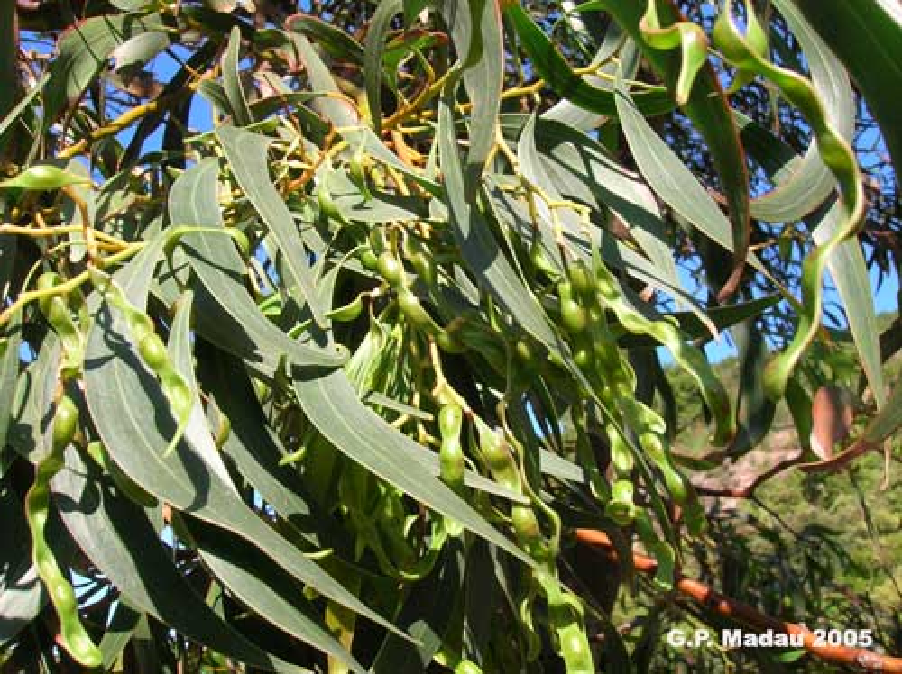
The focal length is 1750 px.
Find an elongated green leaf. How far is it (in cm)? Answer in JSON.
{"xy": [190, 458], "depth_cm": 61.4}
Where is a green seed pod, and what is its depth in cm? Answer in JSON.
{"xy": [44, 550], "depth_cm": 58.3}
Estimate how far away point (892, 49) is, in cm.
53.6
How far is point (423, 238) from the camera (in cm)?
71.2
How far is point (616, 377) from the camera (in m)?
0.630
